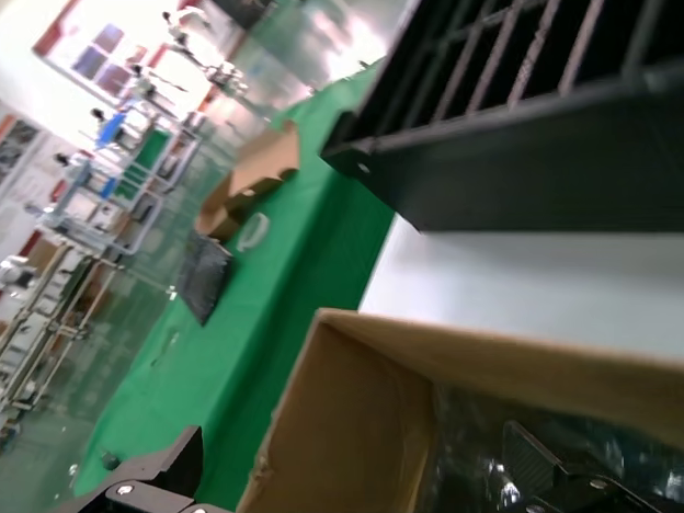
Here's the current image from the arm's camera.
Query: What distance separates the black container @ [516, 159] from the camera? Roughly is fine.
Result: About 31 centimetres.
Query: How far away from the viewer does point [509, 291] sit? Roughly is fine.
Result: 40 centimetres, roughly.
Query: Which is nearest the camera out of point [315, 157] and point [633, 397]?
Result: Point [633, 397] is in front.
Query: What distance separates point [58, 318] from the camera? Roughly is fine.
Result: It's about 580 centimetres away.
Query: farther from camera: point [435, 160] or point [327, 61]?
Result: Point [327, 61] is more distant.
Query: Find the depth of point [177, 248]. Roughly is fine.
Result: Maybe 463 centimetres.
